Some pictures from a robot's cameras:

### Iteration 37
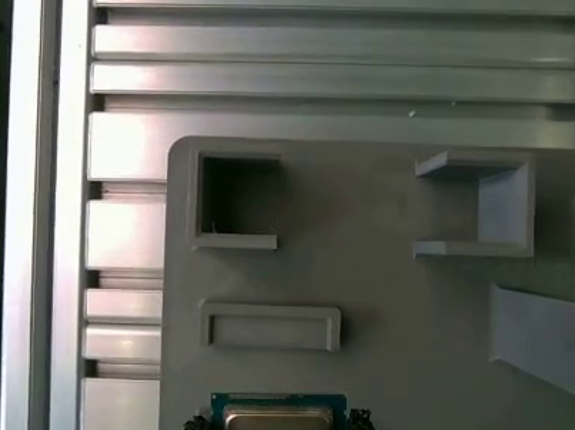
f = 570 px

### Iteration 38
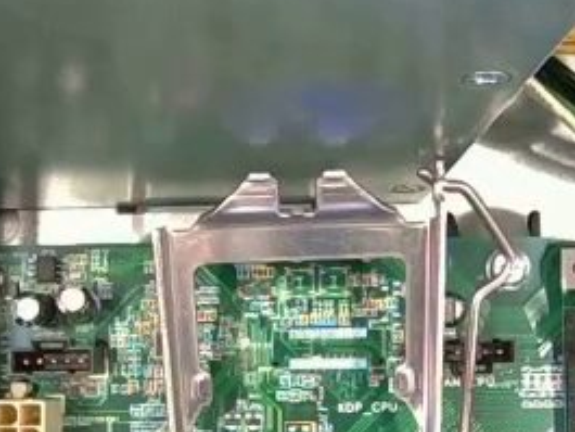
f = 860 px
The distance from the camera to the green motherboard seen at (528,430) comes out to 0.162m.
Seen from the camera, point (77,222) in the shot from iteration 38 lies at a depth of 0.173m.
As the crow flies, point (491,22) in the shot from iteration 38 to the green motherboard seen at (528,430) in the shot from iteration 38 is 0.099m.
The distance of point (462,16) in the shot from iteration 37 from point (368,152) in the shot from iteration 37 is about 0.078m.
